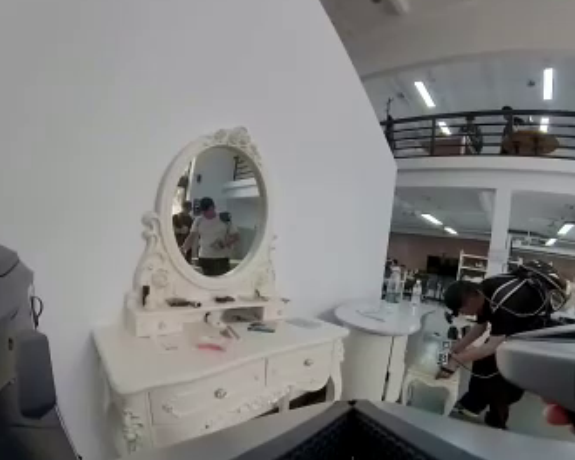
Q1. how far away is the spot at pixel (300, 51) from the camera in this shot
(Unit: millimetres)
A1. approximately 1411 mm

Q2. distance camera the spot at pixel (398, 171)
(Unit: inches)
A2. approximately 164.8 in

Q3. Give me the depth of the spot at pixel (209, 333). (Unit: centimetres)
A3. approximately 94.1 cm

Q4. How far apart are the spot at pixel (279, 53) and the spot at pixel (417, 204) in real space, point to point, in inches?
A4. approximately 181.0 in

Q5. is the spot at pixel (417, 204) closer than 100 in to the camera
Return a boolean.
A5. false

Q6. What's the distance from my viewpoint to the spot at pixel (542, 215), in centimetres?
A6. approximately 349.0 cm

